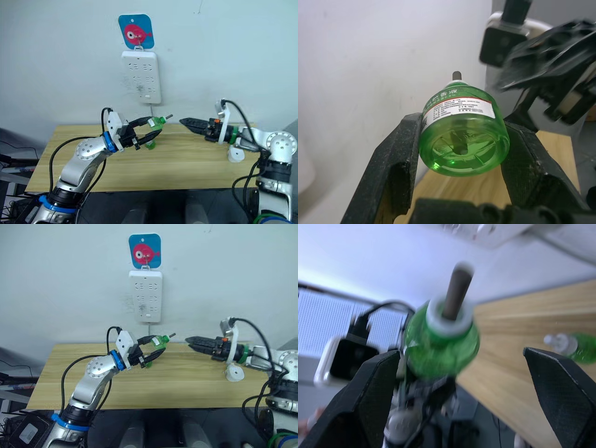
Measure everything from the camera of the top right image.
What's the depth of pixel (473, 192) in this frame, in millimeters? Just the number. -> 354
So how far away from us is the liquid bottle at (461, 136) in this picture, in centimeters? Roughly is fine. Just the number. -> 8
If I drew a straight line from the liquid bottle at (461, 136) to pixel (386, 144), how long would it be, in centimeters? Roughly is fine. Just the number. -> 3
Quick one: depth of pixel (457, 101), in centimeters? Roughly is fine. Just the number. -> 8
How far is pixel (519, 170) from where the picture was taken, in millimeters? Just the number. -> 72
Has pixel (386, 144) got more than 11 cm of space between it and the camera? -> no
